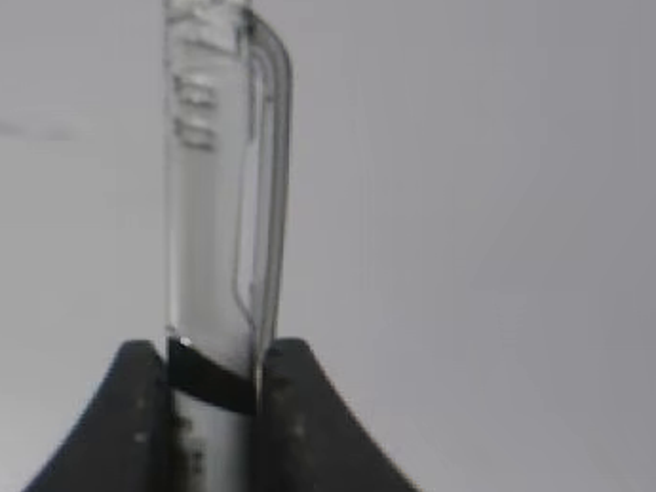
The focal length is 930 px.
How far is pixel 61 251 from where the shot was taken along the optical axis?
331mm

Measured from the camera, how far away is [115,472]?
0.086 meters

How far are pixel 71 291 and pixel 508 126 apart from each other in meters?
0.165

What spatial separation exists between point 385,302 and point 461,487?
0.213 ft

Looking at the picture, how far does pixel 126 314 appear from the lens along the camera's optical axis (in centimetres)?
33.2

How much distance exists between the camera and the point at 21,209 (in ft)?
1.082

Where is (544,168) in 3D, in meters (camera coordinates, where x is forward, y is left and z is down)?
(0.279, -0.062, -0.023)

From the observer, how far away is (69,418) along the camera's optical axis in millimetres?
353

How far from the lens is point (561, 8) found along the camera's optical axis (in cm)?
26.4

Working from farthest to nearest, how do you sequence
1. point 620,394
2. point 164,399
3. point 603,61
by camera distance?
point 620,394
point 603,61
point 164,399

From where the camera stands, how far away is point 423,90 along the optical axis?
280mm

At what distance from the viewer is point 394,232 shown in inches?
11.68

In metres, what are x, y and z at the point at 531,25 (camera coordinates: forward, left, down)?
(0.267, -0.056, -0.062)

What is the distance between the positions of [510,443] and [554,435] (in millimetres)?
13

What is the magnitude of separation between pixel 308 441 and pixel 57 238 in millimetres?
256

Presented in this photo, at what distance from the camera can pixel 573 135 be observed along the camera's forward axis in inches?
10.79

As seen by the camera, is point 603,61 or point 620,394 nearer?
point 603,61

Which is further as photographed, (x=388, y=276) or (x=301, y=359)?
(x=388, y=276)

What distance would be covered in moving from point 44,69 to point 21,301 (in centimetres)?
9.0

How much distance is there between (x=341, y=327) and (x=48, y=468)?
0.747ft

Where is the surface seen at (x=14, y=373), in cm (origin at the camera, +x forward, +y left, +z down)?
(35.3, 12.1, 5.0)

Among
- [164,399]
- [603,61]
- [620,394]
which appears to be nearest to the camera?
[164,399]

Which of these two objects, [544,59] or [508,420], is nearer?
[544,59]
